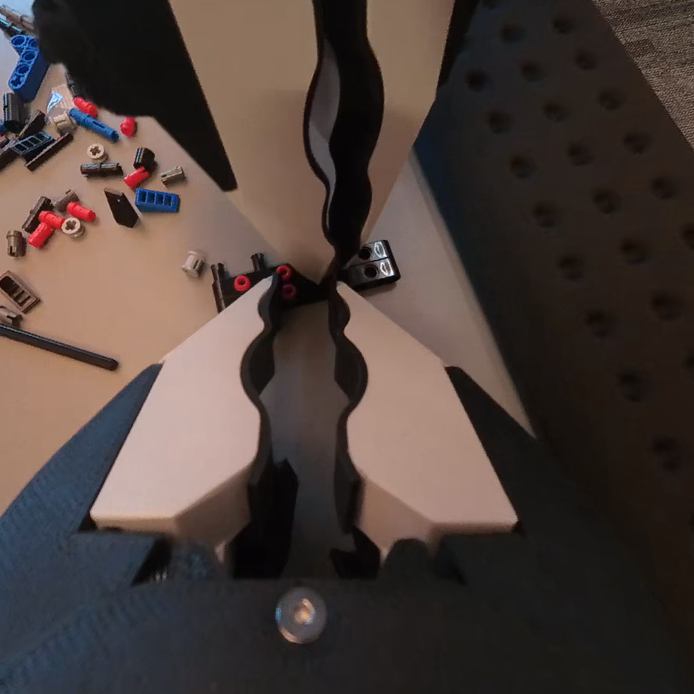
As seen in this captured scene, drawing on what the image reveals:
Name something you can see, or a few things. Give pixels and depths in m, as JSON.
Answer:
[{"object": "black assembly", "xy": [295, 289], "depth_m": 0.154}, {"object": "long black axle", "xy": [1, 329], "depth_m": 0.139}, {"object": "dark perforated panel", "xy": [610, 209], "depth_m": 0.161}]

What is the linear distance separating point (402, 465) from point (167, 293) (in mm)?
122

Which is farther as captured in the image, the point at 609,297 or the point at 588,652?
the point at 609,297

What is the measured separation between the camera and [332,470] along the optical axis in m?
0.146

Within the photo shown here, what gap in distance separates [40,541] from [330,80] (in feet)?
0.404

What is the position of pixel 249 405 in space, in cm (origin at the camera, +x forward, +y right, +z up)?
(8.3, -2.0, -1.2)

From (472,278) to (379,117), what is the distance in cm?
8.5

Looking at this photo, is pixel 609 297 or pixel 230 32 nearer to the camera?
pixel 230 32

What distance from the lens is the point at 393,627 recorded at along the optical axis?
0.166 feet

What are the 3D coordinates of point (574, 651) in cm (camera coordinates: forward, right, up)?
(5.4, 2.7, -3.6)

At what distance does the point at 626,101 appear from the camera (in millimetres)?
175

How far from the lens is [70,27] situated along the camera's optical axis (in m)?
0.068

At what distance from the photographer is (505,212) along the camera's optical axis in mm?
159

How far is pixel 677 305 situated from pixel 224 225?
16.8 cm

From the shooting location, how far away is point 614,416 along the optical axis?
14.1cm

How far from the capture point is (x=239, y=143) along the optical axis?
0.081 m

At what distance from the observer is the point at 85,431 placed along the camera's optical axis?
74 mm
